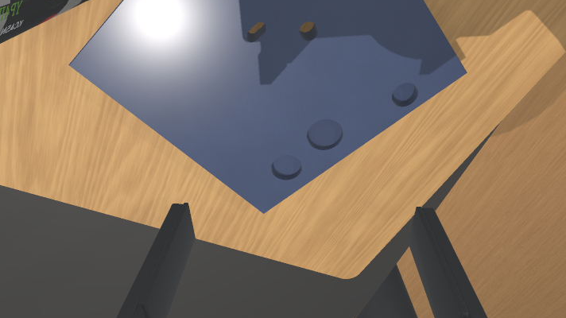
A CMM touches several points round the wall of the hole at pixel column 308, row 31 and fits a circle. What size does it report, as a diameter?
About 1 centimeter
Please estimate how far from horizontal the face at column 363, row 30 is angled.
About 0 deg
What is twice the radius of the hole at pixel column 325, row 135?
About 2 centimeters
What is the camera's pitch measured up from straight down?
About 36 deg
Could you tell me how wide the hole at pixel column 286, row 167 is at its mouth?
About 2 centimeters
